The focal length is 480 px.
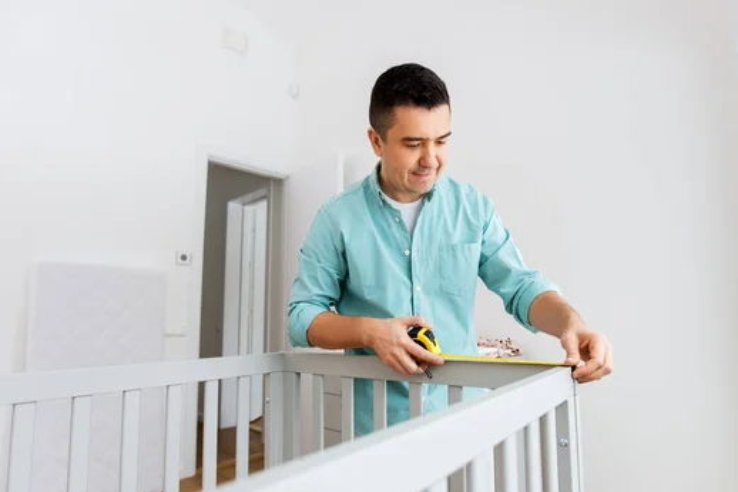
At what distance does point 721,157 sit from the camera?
1623 millimetres

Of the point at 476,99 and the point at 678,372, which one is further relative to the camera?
the point at 476,99

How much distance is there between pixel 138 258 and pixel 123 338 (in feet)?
1.42

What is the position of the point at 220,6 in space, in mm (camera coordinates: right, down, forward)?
(-937, -1506, 3078)

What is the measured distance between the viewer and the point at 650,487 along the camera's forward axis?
5.48 feet

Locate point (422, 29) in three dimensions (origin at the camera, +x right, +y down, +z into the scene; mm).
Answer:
(305, -1227, 2737)

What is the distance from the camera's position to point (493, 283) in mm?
1056

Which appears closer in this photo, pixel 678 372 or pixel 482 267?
pixel 482 267

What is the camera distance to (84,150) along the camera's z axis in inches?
96.1

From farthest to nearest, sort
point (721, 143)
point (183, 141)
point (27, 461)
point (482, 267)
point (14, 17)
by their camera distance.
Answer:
point (183, 141), point (14, 17), point (721, 143), point (482, 267), point (27, 461)

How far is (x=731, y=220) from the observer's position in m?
1.59

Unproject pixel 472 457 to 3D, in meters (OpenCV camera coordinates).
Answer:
(0.09, 0.18, 0.41)

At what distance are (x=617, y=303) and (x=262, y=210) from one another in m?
2.93

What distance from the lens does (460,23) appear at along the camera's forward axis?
252 centimetres

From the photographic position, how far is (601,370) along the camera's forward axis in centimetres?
76

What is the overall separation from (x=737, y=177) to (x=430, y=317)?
4.32 feet

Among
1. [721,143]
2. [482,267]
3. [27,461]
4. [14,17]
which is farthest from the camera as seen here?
[14,17]

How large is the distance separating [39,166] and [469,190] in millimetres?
2163

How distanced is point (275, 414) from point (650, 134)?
65.9 inches

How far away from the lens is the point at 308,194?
315cm

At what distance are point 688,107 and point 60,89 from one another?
2.75 m

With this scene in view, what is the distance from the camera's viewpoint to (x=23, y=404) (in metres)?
0.76

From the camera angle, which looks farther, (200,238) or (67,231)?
(200,238)
